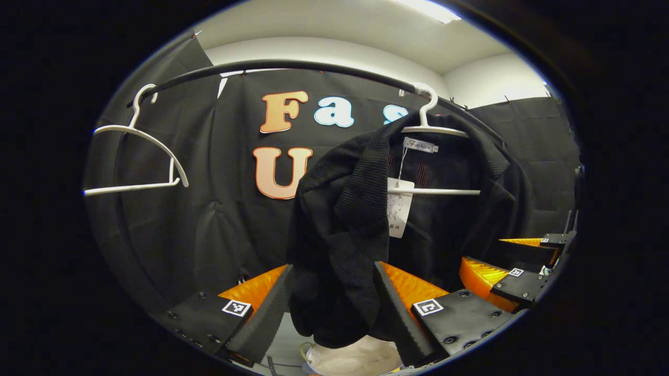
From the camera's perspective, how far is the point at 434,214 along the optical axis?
8.38 inches

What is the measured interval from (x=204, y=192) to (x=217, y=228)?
0.752 ft

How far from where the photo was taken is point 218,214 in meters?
0.733

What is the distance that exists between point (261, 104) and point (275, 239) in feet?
2.996

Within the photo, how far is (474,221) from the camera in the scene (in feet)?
0.590

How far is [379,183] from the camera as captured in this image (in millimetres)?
184

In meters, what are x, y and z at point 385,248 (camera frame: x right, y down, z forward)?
(0.062, 0.080, 0.185)

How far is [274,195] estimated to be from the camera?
2.749 feet

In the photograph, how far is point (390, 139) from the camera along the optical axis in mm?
202

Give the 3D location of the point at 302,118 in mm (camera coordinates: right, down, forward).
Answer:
(-181, -461, 851)

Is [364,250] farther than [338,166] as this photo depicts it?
No

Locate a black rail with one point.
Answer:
[292, 65]

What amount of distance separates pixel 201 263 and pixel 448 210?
3.140 ft

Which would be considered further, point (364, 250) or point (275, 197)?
point (275, 197)

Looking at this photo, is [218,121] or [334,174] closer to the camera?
[334,174]

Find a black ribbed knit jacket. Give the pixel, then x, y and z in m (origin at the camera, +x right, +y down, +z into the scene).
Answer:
(360, 219), at (0.032, 0.040, 0.195)

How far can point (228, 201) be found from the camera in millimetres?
792

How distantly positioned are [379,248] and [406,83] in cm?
26.9

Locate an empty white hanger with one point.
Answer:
(141, 156)

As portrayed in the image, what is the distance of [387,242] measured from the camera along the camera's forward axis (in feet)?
0.610
